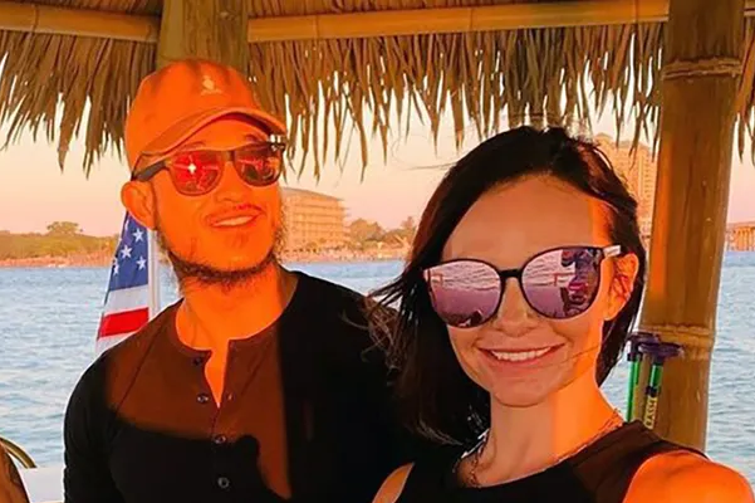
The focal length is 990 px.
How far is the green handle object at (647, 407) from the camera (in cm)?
236.1
